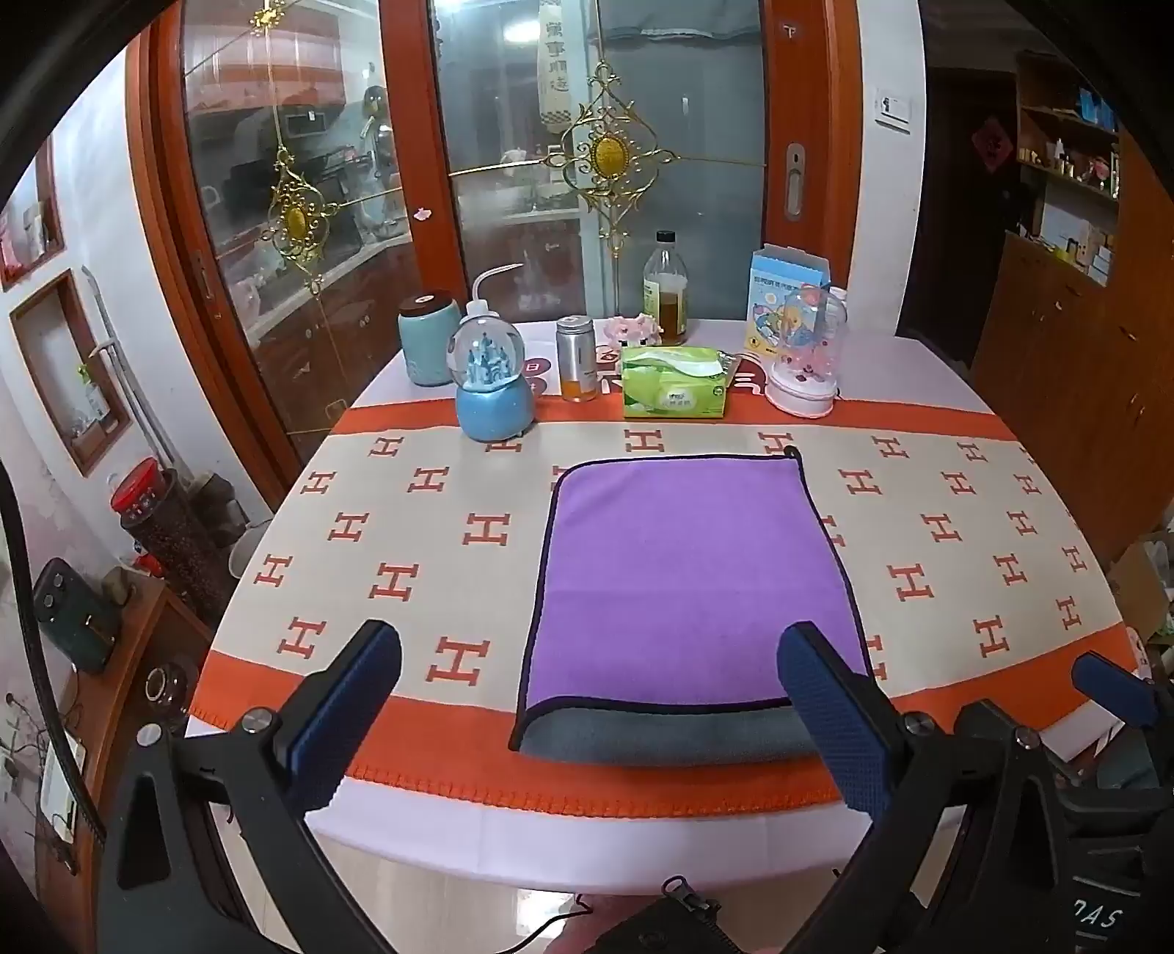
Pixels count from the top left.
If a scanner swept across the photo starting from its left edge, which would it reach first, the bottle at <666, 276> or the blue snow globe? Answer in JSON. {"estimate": "the blue snow globe"}
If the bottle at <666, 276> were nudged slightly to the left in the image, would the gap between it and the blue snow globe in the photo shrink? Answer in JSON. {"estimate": "yes"}
